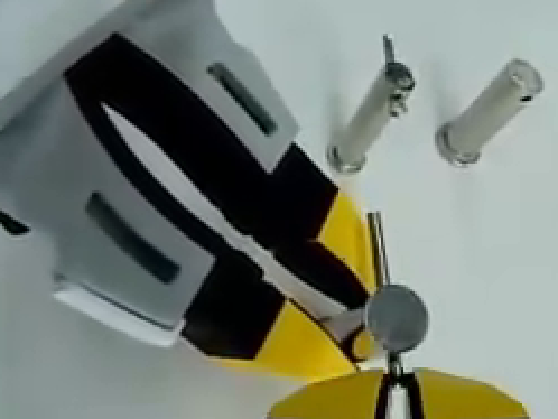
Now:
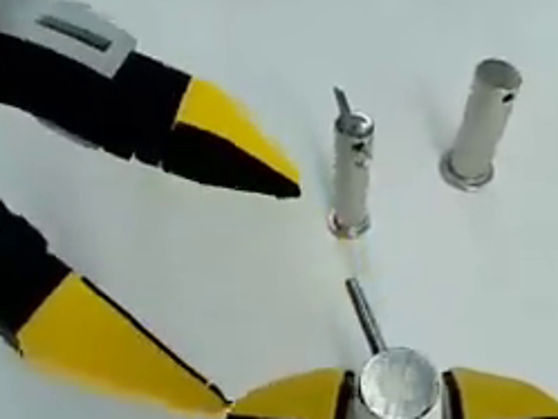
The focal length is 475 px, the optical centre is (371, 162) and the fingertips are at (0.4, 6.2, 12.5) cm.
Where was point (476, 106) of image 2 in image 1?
[493, 95]
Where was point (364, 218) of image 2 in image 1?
[361, 159]
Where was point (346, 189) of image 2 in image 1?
[360, 129]
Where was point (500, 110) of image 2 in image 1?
[513, 107]
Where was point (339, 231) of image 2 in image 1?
[336, 164]
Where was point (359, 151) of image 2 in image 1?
[396, 101]
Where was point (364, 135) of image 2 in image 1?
[405, 89]
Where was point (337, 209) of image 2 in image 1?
[340, 143]
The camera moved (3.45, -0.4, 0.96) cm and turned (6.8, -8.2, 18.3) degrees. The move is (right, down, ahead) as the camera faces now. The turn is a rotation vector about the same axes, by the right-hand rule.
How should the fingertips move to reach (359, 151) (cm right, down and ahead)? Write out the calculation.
Match in image 1: (396, 101)
Lens distortion: small
Corrected for the turn = (396, 101) rotated by (-6.8, 8.2, -18.3) degrees = (452, 141)
Parallax in x = 452 - 359 = 93 px
Pixels from centre = 452 - 371 = 81 px
Depth = (focal length * move right - pixels from centre * move ahead) / parallax = (475 * 3.45 - 81 * 0.96) / 93 = (1638.75 - 77.76) / 93 = 1560.99 / 93 = 16.8 cm
Right of the camera = (x - centre x) * depth / focal length = (359 - 371) * 16.8 / 475 = -0.4 cm
Down from the camera = (y - centre y) * depth / focal length = (151 - 162) * 16.8 / 475 = -0.4 cm
Offset = (right, down, depth) - fingertips = (-0.4, -0.4, 16.8) - (0.4, 6.2, 12.5) = (-0.8, -6.6, 4.3) cm
Between the fingers? no
